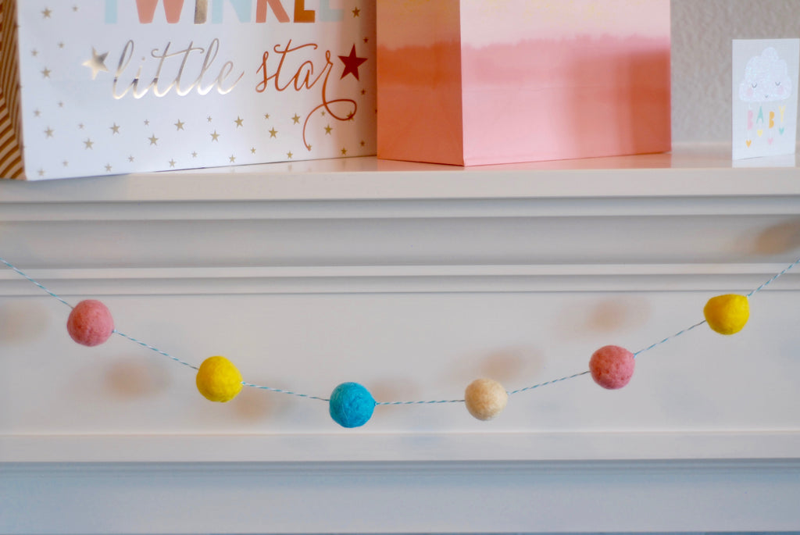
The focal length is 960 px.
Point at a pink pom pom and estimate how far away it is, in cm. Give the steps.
Pixel: (90, 323)
Edges: (76, 341), (103, 304)
Apparent size = sqrt((103 - 76)^2 + (341 - 304)^2) = 46 px
Physical size: about 2.4 cm
Depth = focal length * physical size / apparent size = 960 * 2.4 / 46 = 50.1 cm
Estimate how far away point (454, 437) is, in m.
0.559
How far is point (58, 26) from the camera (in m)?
0.487
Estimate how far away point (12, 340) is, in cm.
54.4
